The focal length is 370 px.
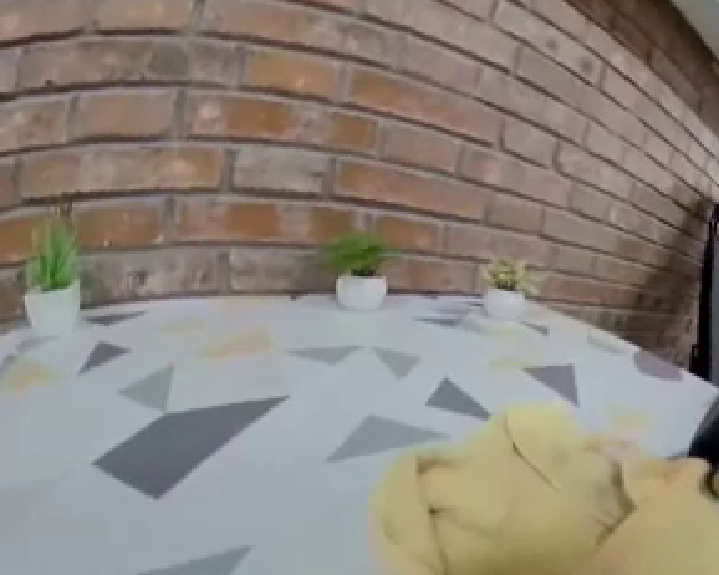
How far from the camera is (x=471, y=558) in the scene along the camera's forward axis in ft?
0.39

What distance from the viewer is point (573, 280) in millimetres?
696

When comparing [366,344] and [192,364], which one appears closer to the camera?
[192,364]

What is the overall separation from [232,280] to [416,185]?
0.27m

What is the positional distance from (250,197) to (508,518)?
0.46 m

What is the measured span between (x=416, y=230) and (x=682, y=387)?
0.43m

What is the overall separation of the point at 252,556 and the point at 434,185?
52.3 centimetres

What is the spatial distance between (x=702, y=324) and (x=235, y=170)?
0.94 m

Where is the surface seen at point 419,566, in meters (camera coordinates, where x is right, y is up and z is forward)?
(0.016, -0.110, 0.123)

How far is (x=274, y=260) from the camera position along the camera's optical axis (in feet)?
1.72

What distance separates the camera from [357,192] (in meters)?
0.54

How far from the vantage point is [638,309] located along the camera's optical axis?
795mm

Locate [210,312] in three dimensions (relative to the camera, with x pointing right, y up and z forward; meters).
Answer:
(-0.171, -0.022, 0.459)

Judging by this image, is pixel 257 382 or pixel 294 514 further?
pixel 257 382

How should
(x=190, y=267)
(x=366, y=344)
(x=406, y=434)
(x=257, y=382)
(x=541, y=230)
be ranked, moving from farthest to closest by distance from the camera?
(x=541, y=230) > (x=190, y=267) > (x=366, y=344) > (x=257, y=382) > (x=406, y=434)

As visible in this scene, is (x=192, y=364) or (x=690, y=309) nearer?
(x=192, y=364)

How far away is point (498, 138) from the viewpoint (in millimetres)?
575

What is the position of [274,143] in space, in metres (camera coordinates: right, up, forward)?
(-0.106, 0.174, 0.493)

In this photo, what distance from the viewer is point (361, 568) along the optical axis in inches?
4.92

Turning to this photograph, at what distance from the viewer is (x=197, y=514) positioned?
16.0 centimetres

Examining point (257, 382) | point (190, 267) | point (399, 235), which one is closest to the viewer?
point (257, 382)

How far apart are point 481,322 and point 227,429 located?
0.36 m

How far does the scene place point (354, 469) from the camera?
19.0cm
